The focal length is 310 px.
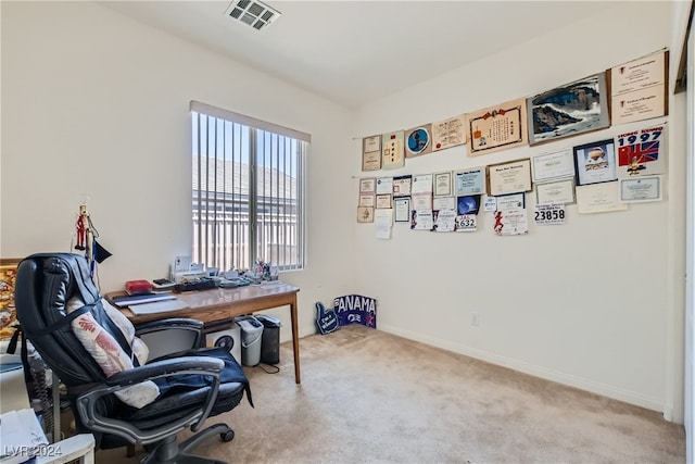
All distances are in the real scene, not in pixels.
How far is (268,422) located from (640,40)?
3.43 metres

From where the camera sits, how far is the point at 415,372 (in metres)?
2.55

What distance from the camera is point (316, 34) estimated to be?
2449mm

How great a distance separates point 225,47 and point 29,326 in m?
2.47

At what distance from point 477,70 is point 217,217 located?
2.71 m

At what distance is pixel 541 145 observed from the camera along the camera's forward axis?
2.47m

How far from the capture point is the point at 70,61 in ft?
6.69

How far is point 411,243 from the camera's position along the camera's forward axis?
3.34 meters

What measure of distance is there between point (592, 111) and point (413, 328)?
243 cm

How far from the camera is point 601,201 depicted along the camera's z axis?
7.19 ft

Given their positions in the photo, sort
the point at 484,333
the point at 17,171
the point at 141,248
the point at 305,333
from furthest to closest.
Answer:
the point at 305,333, the point at 484,333, the point at 141,248, the point at 17,171

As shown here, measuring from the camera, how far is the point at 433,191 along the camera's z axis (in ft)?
10.3

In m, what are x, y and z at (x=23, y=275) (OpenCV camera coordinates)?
(-1.10, 0.15, 1.05)

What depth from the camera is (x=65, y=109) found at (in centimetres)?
202

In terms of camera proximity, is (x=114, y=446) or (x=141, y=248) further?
(x=141, y=248)

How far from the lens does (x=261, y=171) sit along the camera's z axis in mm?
3074

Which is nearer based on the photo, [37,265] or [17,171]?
[37,265]

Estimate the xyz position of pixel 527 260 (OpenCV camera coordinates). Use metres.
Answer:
(1.48, 0.23, 2.56)

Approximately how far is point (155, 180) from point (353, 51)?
1.95m

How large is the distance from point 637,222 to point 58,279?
314cm

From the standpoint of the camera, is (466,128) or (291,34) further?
(466,128)

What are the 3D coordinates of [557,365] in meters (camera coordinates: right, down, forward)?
(1.61, 1.03, 2.39)

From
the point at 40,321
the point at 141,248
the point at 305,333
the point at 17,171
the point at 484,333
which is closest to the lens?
the point at 40,321
